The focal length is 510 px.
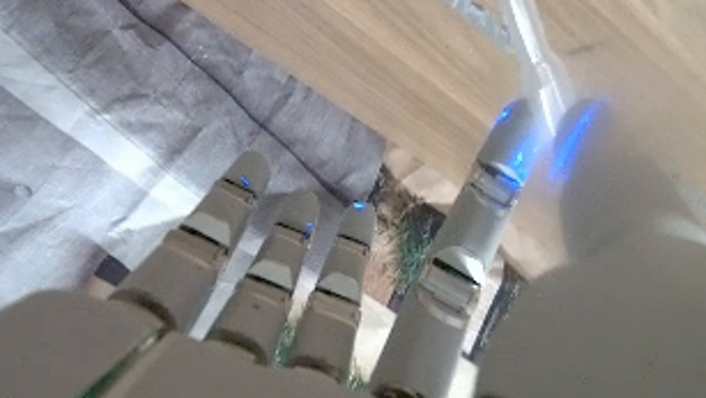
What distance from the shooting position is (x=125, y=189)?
18.99 inches

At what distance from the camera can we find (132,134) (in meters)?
0.474

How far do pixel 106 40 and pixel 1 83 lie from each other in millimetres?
91

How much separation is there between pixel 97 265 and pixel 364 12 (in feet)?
1.086

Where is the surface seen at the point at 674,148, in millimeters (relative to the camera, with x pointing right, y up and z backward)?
(201, 28, -323)

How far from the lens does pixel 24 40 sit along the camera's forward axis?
0.440 meters

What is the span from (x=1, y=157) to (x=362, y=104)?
317mm

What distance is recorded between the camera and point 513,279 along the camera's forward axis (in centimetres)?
63.2

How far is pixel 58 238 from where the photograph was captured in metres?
0.460

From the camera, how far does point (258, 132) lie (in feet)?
1.732

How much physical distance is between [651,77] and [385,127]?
0.289 meters

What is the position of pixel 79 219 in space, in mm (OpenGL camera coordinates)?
(-249, -19, -466)

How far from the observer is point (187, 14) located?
49.1 centimetres

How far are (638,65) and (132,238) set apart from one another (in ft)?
1.431

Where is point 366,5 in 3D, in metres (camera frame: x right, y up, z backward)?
(0.009, 0.115, -0.345)

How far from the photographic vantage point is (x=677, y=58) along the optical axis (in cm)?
25.3

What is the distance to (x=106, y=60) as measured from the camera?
466 millimetres

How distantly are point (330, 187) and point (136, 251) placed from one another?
20.2 centimetres
